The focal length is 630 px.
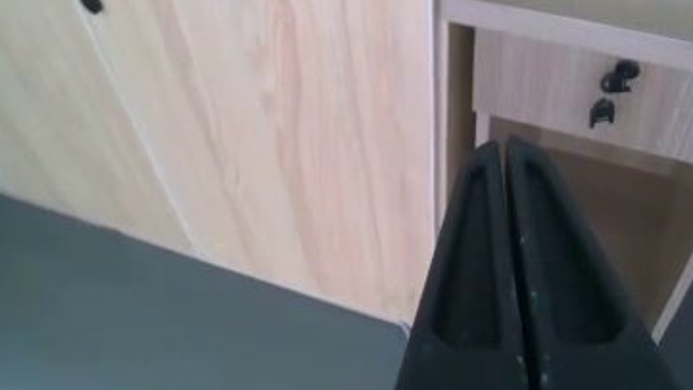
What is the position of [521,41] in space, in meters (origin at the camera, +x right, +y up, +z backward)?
(0.161, 0.139, -0.568)

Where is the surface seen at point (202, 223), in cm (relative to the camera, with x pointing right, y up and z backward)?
(-21.4, -4.7, -102.6)

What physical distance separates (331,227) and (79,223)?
57.6 cm

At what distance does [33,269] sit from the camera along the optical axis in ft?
3.94

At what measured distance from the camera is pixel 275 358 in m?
1.05

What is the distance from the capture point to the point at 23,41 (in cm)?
87.0

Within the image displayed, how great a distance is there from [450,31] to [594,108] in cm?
15.3

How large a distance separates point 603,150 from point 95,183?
0.84m

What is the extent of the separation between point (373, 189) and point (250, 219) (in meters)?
0.24

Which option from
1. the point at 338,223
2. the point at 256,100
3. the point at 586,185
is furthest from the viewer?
the point at 586,185

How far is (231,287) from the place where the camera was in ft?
3.72

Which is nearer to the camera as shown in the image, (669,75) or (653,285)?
(669,75)

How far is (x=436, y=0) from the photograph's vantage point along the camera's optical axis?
1.884 feet

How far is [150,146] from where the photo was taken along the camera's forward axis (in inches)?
36.57

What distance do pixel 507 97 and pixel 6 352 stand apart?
3.018 ft

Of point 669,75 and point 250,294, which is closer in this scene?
point 669,75

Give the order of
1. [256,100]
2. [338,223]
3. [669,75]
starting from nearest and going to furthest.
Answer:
[669,75], [256,100], [338,223]

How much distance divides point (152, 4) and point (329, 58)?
205mm

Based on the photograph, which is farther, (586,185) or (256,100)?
(586,185)

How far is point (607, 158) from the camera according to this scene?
1.08 m

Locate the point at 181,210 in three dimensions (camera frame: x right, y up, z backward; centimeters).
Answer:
(-24.4, -2.6, -102.1)

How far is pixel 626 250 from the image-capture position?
0.98 metres

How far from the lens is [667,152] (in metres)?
0.59
